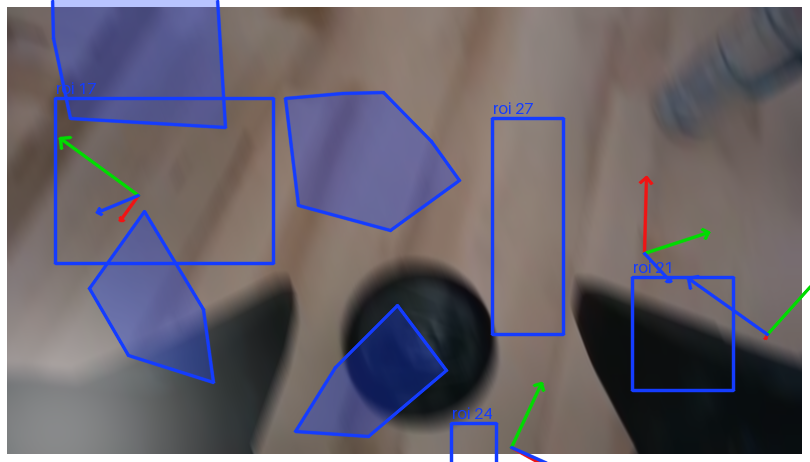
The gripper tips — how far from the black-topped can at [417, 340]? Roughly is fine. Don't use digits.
Four centimetres
